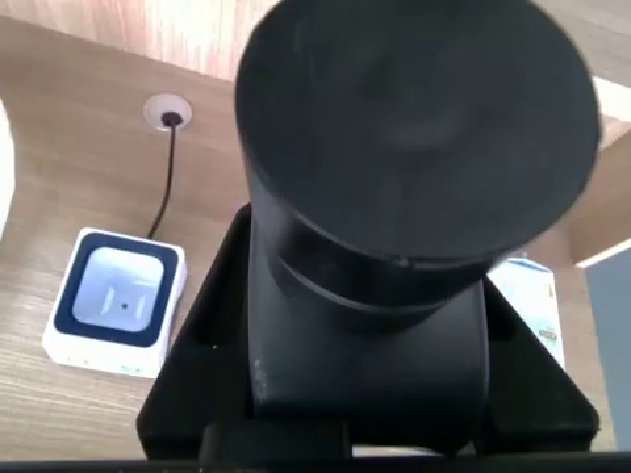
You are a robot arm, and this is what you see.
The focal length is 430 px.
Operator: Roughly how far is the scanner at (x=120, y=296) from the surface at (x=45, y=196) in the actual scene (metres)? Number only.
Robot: 0.162
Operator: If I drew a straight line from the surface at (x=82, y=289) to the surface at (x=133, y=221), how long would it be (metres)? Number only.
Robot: 0.116
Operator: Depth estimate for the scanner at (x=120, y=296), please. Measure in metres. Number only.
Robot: 0.374
